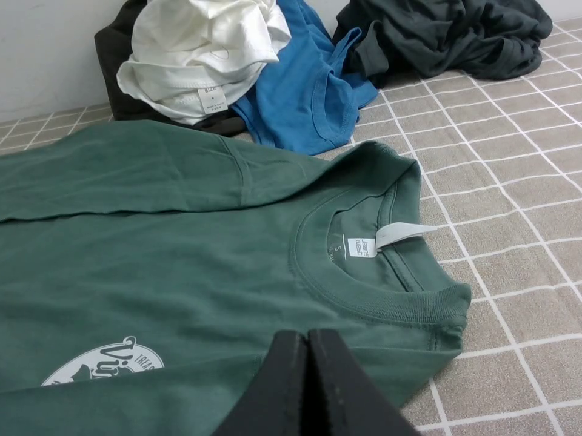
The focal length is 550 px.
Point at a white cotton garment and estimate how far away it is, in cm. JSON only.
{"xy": [206, 41], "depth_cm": 59.9}
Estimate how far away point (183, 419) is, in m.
0.303
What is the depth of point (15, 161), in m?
0.606
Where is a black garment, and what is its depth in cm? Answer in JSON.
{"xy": [478, 37], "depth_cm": 65.1}
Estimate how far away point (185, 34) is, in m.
0.592
